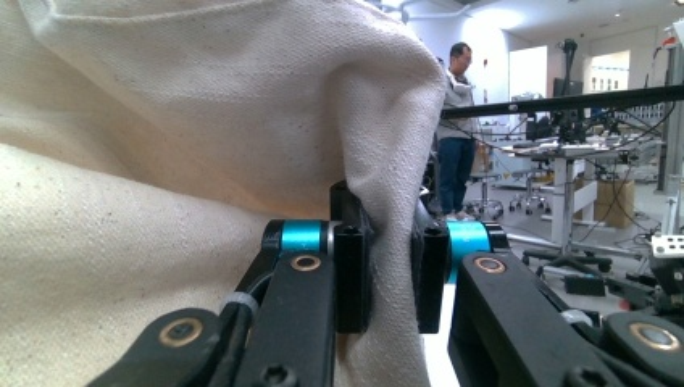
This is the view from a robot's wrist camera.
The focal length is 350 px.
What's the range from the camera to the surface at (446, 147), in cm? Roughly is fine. about 361 centimeters
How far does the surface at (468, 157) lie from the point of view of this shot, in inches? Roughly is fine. about 146 inches
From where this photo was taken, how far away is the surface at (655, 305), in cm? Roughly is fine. about 35 centimeters
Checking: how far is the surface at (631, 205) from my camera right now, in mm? about 3138 millimeters
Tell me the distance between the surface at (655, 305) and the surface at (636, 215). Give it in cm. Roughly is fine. about 369 centimeters
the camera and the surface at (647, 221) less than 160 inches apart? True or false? true
